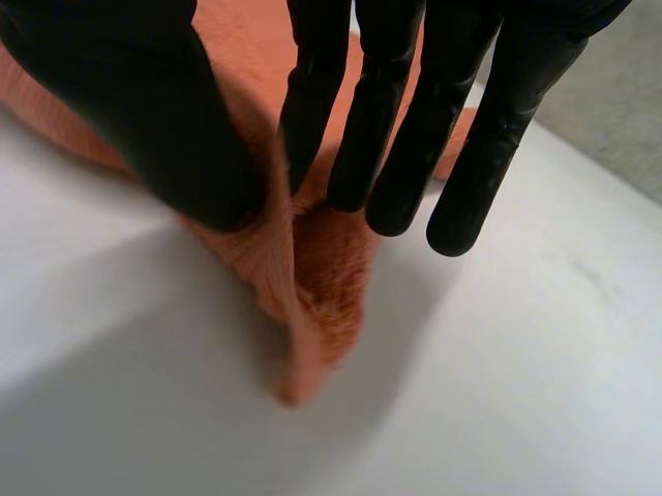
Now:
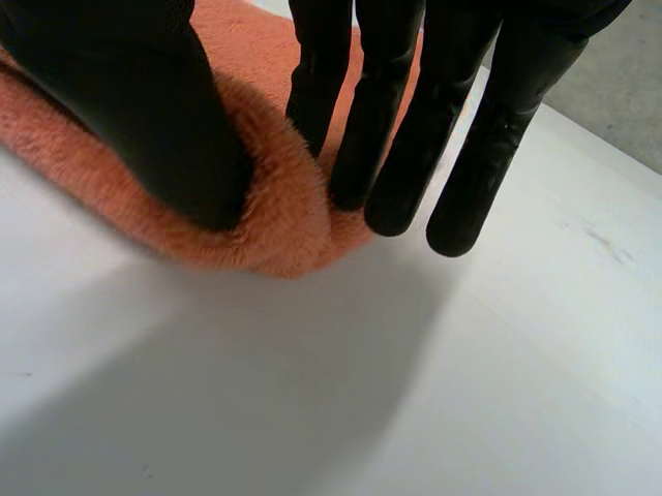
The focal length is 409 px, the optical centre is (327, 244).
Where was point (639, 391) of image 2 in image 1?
[629, 475]
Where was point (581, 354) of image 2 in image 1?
[558, 425]
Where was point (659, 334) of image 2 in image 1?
[652, 393]
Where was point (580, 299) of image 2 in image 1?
[561, 348]
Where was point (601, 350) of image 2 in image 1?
[582, 418]
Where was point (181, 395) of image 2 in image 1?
out of view
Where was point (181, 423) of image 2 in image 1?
out of view
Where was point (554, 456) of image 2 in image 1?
out of view
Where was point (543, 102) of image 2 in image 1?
[534, 121]
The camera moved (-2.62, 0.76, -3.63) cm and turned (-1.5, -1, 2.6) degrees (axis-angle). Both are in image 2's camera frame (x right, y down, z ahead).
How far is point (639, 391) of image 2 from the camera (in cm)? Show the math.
In image 1: (629, 475)
Lens distortion: small
With the camera's turn undone = (629, 475) rotated by (1.5, 1, -2.6) degrees = (646, 450)
Disparity in y = 450 - 391 = 59 px
Pixels from centre = 450 - 244 = 206 px
Depth = (focal length · move down - pixels from centre · move ahead) / disparity = (409 · 0.76 - 206 · (-3.63)) / 59 = (310.84 - (-747.78)) / 59 = 1058.62 / 59 = 17.9 cm
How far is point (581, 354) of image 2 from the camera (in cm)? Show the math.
In image 1: (558, 425)
Lens distortion: small
With the camera's turn undone = (558, 425) rotated by (1.5, 1, -2.6) degrees = (573, 403)
Disparity in y = 403 - 354 = 49 px
Pixels from centre = 403 - 244 = 159 px
Depth = (focal length · move down - pixels from centre · move ahead) / disparity = (409 · 0.76 - 159 · (-3.63)) / 49 = (310.84 - (-577.17)) / 49 = 888.01 / 49 = 18.1 cm
